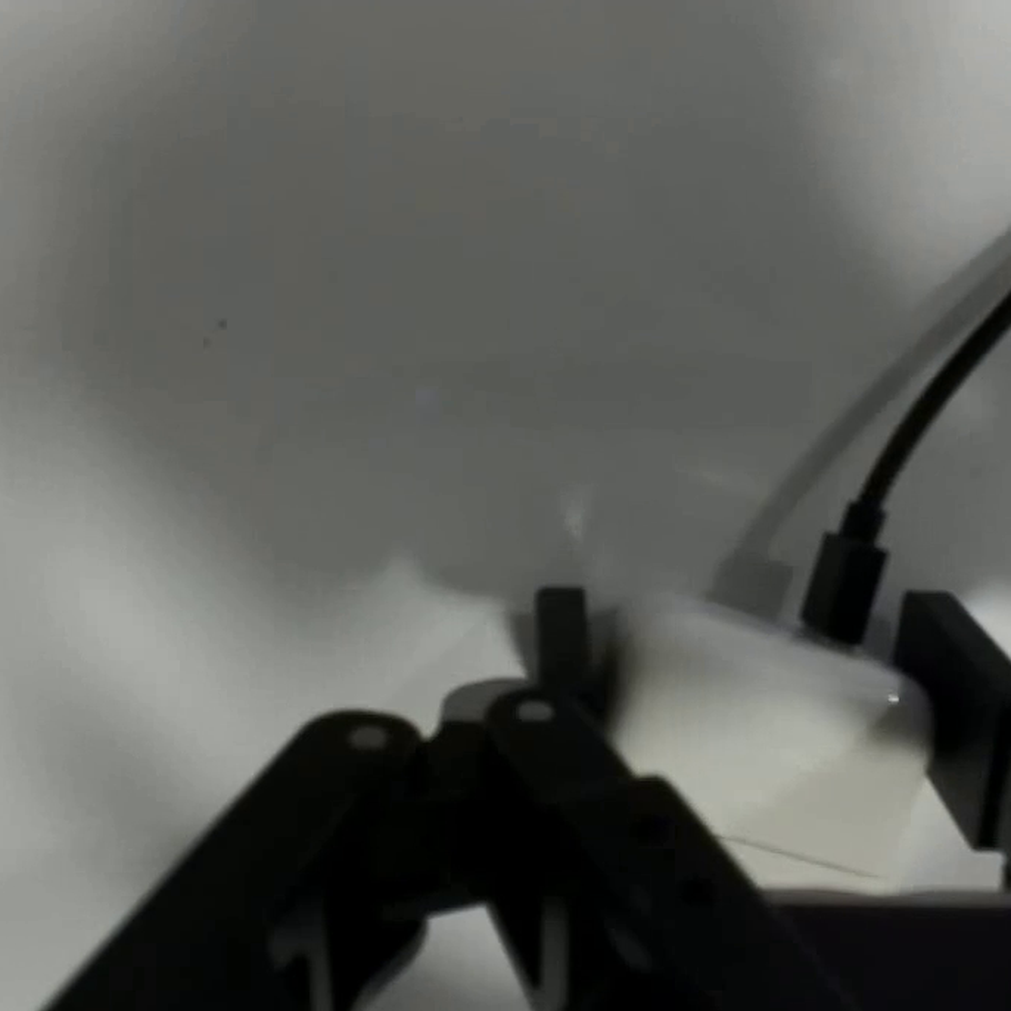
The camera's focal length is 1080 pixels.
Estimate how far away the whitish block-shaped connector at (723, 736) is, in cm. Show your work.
Physical span ~ 4.3 cm
Edge pixels: (618, 699), (909, 803)
Span in pixels = sqrt((909 - 618)**2 + (803 - 699)**2) = 309 px
Depth = focal length * physical span / span in pixels = 1080 * 4.3 / 309 = 15.0 cm
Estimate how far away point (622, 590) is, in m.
0.175
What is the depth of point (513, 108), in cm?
16.6
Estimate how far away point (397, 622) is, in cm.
17.6
